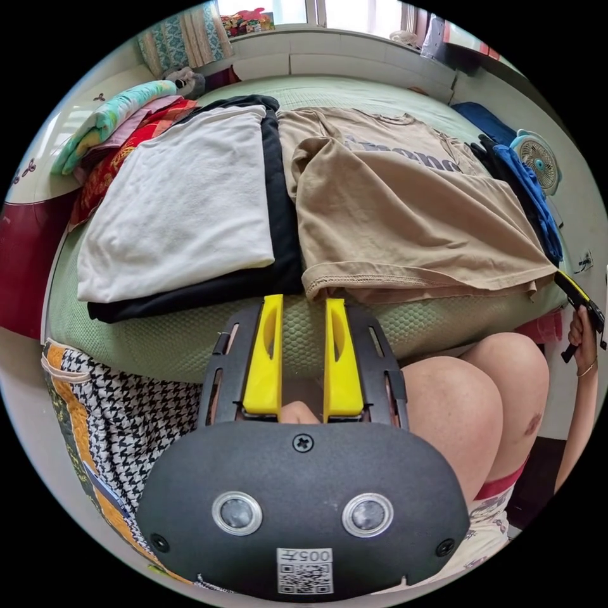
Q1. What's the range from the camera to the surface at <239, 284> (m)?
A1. Looks like 0.185 m.

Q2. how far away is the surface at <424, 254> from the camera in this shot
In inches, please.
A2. 7.9 in, roughly.

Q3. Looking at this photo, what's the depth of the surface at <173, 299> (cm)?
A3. It's 17.3 cm away.

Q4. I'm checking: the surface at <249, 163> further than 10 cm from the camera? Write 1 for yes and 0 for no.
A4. 1

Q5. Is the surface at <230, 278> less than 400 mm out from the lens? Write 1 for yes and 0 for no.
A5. 1

